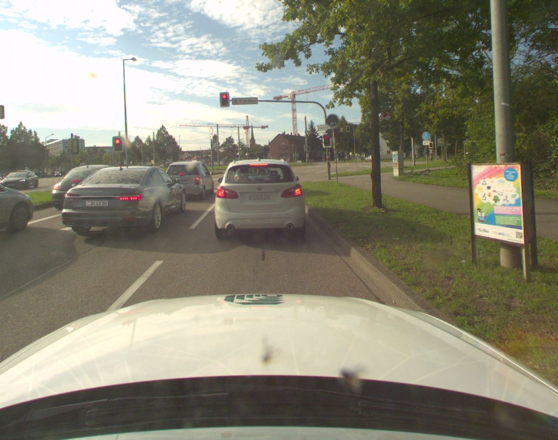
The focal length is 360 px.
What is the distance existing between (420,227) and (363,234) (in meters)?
1.40

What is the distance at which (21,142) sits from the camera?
70624 mm

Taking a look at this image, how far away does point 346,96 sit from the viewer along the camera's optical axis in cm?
989

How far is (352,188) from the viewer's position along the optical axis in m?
15.2

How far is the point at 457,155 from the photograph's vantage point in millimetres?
18088

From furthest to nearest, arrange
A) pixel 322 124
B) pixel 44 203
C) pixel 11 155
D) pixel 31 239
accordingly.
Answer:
pixel 11 155 → pixel 322 124 → pixel 44 203 → pixel 31 239

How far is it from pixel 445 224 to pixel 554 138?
218 inches

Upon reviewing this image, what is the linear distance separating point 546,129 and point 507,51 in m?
7.67

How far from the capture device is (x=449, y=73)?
29.2ft

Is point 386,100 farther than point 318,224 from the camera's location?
Yes

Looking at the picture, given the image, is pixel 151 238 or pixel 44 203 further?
pixel 44 203

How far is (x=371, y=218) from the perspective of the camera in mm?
8065

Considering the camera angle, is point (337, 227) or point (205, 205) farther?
point (205, 205)

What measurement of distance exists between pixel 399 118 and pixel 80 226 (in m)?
28.9

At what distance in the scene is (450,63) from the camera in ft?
25.5

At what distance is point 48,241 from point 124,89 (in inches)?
894

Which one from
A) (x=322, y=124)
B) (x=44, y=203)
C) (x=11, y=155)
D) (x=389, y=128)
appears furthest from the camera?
(x=11, y=155)

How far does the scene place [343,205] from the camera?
10.2m

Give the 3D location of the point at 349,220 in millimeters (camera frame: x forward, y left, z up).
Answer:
(7919, -1479, 29)

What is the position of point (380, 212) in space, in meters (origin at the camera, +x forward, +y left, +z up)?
(8.62, -2.31, 0.22)

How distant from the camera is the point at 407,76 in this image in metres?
10.4

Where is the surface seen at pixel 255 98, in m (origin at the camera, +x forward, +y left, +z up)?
(23.20, 1.64, 8.10)

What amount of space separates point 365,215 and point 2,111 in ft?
88.8
